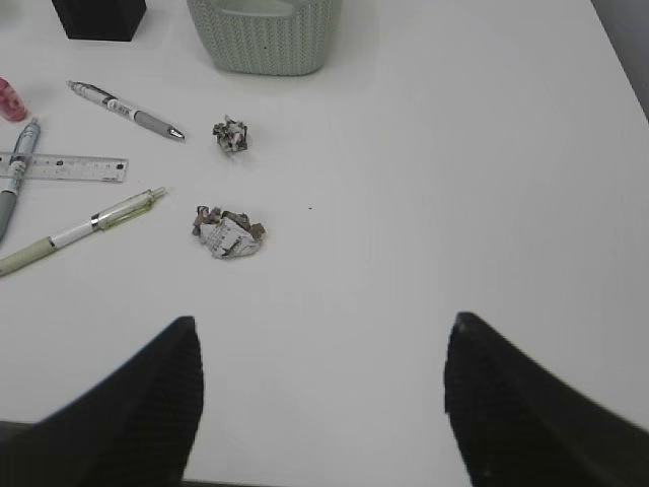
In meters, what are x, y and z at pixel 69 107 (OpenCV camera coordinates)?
(-0.253, -0.115, 0.494)

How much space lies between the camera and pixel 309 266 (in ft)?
1.28

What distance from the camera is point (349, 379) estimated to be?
33.7 centimetres

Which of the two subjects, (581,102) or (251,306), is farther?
(581,102)

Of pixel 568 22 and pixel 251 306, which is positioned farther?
pixel 568 22

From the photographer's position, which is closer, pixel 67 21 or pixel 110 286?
pixel 110 286

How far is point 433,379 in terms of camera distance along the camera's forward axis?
0.34 meters

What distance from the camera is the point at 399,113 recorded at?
497 mm

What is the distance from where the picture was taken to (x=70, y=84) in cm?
50.8

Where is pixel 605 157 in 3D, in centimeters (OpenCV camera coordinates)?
(25.7, -6.1, 46.1)

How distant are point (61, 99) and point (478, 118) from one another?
41.4 cm

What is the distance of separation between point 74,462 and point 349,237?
34.6cm

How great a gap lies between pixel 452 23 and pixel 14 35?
1.645 ft

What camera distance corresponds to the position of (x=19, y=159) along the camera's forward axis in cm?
44.1

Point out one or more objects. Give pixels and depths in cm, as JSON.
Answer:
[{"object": "larger paper ball", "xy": [229, 231], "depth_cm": 38.4}]

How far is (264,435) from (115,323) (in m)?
0.14

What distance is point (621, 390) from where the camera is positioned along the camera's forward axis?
1.096 ft

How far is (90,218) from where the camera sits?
40.3 centimetres
